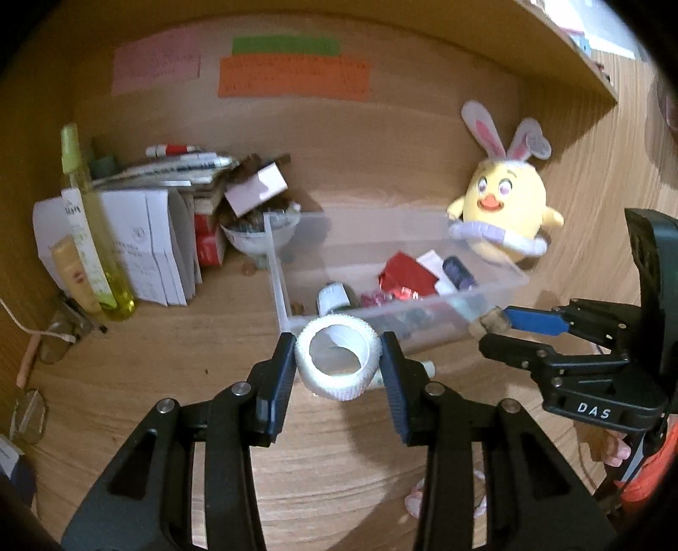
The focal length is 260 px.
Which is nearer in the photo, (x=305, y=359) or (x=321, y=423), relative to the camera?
(x=305, y=359)

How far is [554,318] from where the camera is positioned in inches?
5.62

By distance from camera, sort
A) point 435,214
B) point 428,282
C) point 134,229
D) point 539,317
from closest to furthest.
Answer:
point 539,317
point 134,229
point 428,282
point 435,214

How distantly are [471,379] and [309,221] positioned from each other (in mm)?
238

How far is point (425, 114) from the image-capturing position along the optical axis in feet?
1.107

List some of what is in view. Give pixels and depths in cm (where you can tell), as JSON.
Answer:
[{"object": "pink-white cord", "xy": [418, 502]}, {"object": "small bowl", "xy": [254, 240], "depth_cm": 29.1}, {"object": "white tape roll", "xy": [337, 360]}, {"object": "clear plastic bin", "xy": [280, 271]}, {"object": "yellow-green bottle", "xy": [91, 225]}]

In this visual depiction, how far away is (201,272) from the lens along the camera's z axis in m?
0.302

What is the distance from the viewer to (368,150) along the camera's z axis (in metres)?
0.360

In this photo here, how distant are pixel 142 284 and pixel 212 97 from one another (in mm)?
255

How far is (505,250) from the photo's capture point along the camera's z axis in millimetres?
325

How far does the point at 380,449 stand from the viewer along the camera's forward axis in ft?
0.519

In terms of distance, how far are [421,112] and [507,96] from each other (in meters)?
0.202

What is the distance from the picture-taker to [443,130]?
358 mm

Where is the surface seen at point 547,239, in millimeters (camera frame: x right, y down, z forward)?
(365, -61, 344)

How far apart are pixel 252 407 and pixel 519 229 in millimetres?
394

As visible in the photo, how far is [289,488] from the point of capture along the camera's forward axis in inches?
5.03

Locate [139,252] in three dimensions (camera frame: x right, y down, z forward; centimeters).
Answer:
(-20.2, -2.1, 20.6)

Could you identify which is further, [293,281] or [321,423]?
[293,281]
